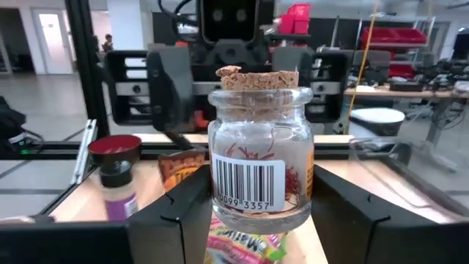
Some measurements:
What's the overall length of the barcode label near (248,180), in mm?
Approximately 26 millimeters
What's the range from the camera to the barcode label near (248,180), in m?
Approximately 0.080 meters
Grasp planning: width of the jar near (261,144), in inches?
Approximately 1.5 inches
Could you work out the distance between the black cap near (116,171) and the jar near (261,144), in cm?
Approximately 31.3 centimeters
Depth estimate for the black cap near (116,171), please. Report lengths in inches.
Approximately 13.1 inches
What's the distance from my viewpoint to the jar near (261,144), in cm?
Approximately 7.8 centimeters
